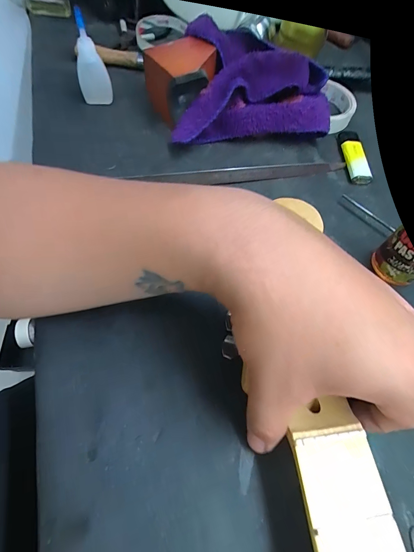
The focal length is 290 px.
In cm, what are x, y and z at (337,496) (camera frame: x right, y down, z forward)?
(6.7, 11.3, 14.7)

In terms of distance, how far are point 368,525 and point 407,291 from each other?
0.596 ft

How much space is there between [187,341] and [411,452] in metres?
0.166

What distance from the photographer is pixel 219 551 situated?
160mm

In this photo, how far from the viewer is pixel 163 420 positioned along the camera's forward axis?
19.1cm

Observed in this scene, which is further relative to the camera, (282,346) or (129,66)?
(129,66)

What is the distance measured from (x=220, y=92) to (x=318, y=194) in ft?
0.491

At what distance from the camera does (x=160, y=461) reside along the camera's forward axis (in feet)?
0.590

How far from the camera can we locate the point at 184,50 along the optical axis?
1.026 feet

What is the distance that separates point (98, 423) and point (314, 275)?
0.165 meters

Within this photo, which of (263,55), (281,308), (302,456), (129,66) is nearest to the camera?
(281,308)

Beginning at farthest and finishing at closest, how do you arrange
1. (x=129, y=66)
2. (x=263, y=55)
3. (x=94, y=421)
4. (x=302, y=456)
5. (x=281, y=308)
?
(x=129, y=66) → (x=263, y=55) → (x=94, y=421) → (x=302, y=456) → (x=281, y=308)

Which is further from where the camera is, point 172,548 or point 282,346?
point 172,548

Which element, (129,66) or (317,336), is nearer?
(317,336)

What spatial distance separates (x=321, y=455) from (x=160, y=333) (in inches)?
4.89

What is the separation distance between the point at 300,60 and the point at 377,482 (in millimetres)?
385

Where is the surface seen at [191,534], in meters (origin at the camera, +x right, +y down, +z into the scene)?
(-0.009, 0.148, 0.163)

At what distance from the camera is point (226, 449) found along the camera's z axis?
0.185m

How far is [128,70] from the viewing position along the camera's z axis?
38.4cm

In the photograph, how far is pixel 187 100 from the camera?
0.320m

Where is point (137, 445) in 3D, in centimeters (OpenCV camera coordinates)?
(-4.4, 10.8, 18.3)

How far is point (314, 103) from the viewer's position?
31.1cm

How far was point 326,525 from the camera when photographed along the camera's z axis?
0.141m
